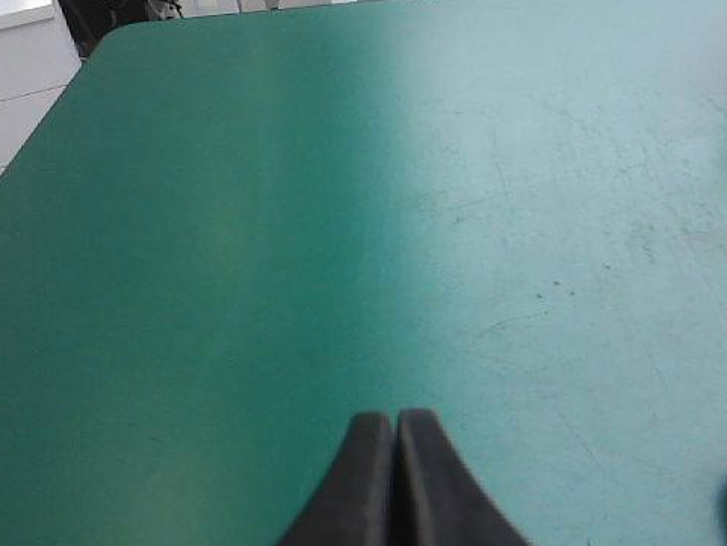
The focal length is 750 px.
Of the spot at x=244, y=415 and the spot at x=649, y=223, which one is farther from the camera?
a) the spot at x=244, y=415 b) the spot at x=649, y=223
b)
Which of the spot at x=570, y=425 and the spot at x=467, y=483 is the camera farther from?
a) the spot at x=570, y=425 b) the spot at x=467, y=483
a)
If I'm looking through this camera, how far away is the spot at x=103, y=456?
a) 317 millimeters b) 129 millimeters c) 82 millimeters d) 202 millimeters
a)
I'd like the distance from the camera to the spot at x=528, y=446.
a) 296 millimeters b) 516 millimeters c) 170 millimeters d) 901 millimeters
a)
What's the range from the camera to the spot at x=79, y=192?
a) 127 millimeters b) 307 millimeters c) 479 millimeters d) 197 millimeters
c)
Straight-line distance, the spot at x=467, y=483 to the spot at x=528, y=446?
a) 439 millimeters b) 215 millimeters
b)
